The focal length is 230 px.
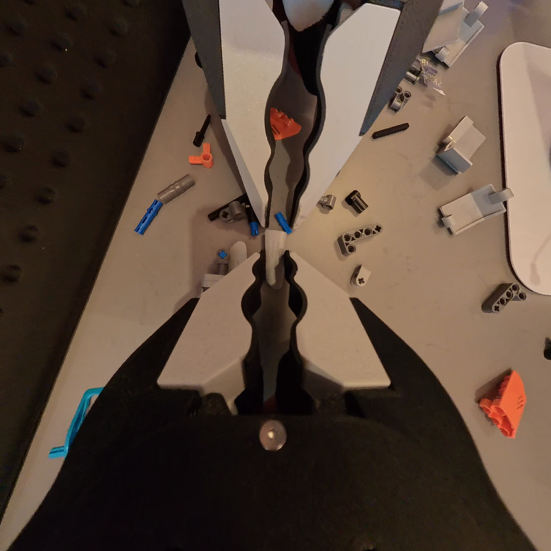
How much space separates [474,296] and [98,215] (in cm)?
26.1

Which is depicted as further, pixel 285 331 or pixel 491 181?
pixel 491 181

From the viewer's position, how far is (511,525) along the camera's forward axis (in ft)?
0.136

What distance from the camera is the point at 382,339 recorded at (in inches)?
3.01

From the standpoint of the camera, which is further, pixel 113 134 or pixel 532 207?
pixel 532 207

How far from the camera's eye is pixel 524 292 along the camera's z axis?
0.594ft

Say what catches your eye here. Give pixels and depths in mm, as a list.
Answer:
- white rounded board (527, 149): 195 mm

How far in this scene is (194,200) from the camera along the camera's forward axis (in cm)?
15.4

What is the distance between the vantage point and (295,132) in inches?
6.58

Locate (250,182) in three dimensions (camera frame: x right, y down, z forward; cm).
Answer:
(-1.4, -5.2, 12.8)

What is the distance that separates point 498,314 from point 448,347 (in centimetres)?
5.1

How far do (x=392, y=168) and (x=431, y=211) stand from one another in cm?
4.5

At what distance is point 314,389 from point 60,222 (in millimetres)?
150

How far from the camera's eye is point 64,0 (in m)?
0.133

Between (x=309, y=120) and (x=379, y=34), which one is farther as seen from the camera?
(x=309, y=120)

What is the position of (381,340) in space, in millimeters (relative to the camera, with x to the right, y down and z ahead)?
(35, 21, 76)

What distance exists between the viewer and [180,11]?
0.154m

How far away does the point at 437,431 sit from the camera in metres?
0.054
